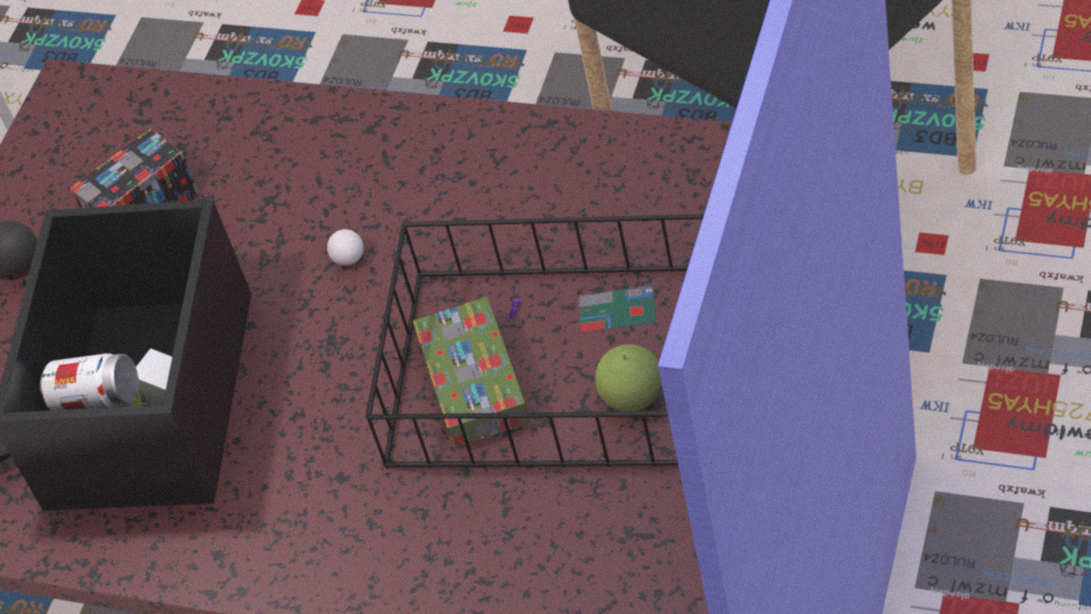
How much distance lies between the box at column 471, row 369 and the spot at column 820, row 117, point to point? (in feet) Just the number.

1.7

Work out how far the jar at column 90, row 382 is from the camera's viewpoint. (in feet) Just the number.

8.3

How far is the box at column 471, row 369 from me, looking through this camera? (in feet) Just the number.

8.5

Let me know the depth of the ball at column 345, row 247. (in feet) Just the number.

9.0

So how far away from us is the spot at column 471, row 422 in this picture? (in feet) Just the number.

8.4

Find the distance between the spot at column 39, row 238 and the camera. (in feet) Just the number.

8.7

